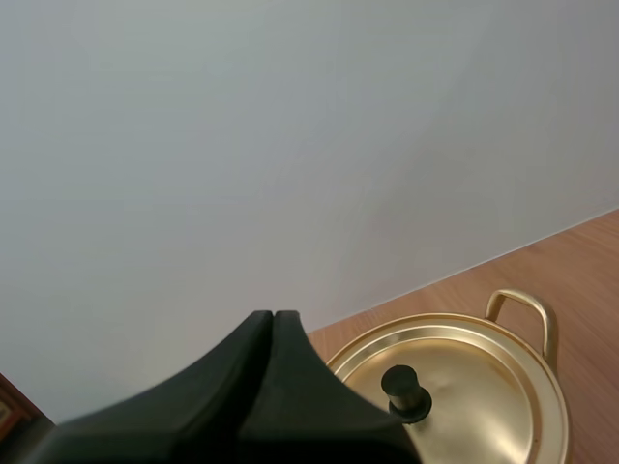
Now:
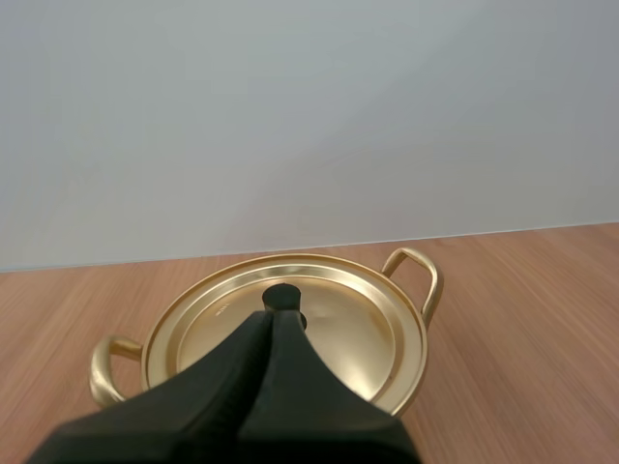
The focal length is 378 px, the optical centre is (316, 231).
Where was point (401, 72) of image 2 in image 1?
[435, 108]
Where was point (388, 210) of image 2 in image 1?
[469, 234]
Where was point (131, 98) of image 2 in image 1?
[208, 223]
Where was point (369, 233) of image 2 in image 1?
[459, 262]
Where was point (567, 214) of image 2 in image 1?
out of view
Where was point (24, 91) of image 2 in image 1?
[129, 249]
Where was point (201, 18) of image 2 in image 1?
[243, 138]
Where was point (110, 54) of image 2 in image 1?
[182, 196]
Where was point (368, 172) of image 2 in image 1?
[437, 207]
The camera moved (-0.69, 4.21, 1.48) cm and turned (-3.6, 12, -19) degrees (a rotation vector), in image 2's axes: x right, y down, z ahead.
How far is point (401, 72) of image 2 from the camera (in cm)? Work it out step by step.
In image 1: (435, 108)
Lens distortion: small
Without the rotation = (435, 108) rotated by (3.6, -12, 19) degrees = (391, 120)
Parallax in y = 120 − 72 = 48 px
Pixels from centre = 120 − 231 = -111 px
Depth = (focal length × move down − pixels from centre × move ahead) / parallax = (378 × 4.21 − (-111) × 1.48) / 48 = (1591.38 − (-164.28)) / 48 = 1755.66 / 48 = 36.6 cm
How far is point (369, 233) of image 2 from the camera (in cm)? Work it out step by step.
In image 1: (459, 262)
Lens distortion: small
Without the rotation = (459, 262) rotated by (3.6, -12, 19) degrees = (362, 267)
Parallax in y = 267 − 233 = 34 px
Pixels from centre = 267 − 231 = 36 px
Depth = (focal length × move down − pixels from centre × move ahead) / parallax = (378 × 4.21 − 36 × 1.48) / 34 = (1591.38 − 53.28) / 34 = 1538.1 / 34 = 45.2 cm
